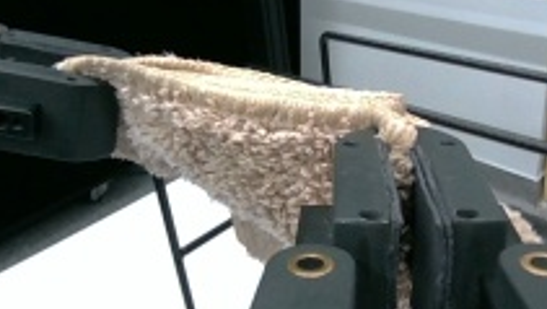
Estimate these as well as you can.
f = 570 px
<question>Estimate the real-world distance between the point at (x=540, y=22) and the cloth at pixel (x=252, y=138). Answer in a sentence.</question>
<answer>The Euclidean distance from the point at (x=540, y=22) to the cloth at pixel (x=252, y=138) measures 52.4in.</answer>
<question>Estimate the real-world distance between the point at (x=343, y=1) and the point at (x=270, y=110). Answer in a sentence.</question>
<answer>The Euclidean distance from the point at (x=343, y=1) to the point at (x=270, y=110) measures 64.4in.</answer>
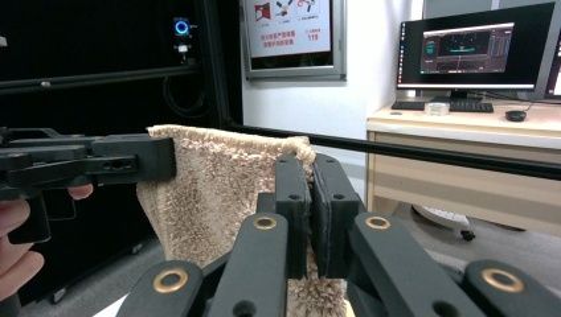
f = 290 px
<question>Estimate the real-world distance between the point at (x=476, y=35) and the towel at pixel (x=218, y=192). Answer in a sentence.</question>
<answer>The Euclidean distance from the point at (x=476, y=35) to the towel at pixel (x=218, y=192) measures 64.1in.</answer>
<question>Estimate the real-world distance between the point at (x=495, y=237) and the point at (x=304, y=19). Answer in a sentence.</question>
<answer>The Euclidean distance from the point at (x=495, y=237) to the point at (x=304, y=19) measures 61.0in.</answer>
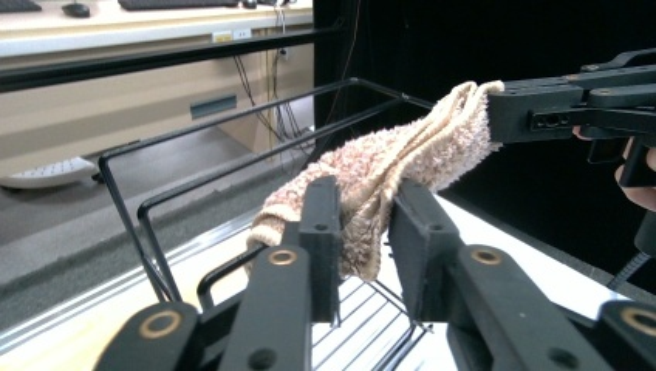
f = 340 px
<question>Estimate the real-world distance between the rack at pixel (x=232, y=146) and the point at (x=203, y=155). Answer in a sentence.</question>
<answer>The Euclidean distance from the rack at pixel (x=232, y=146) to the point at (x=203, y=155) measures 6.9in.</answer>
<question>Estimate the real-world distance between the point at (x=112, y=110) and the point at (x=632, y=167). Answer in a sentence.</question>
<answer>The Euclidean distance from the point at (x=112, y=110) to the point at (x=632, y=167) measures 54.4in.</answer>
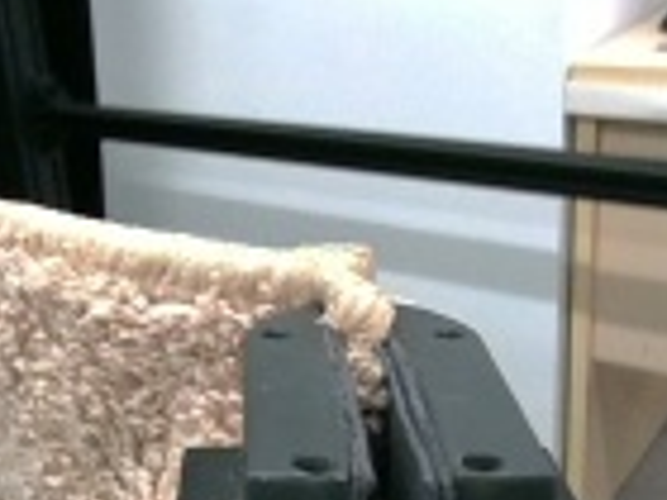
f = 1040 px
<question>Estimate the real-world distance between the point at (x=555, y=54) and the cloth at pixel (x=45, y=445). Answer in a sentence.</question>
<answer>The Euclidean distance from the point at (x=555, y=54) to the cloth at pixel (x=45, y=445) measures 48.4in.</answer>
<question>Estimate the real-world distance between the point at (x=516, y=278) and the point at (x=612, y=30). Answer in a sentence.</question>
<answer>The Euclidean distance from the point at (x=516, y=278) to the point at (x=612, y=30) measures 13.8in.</answer>
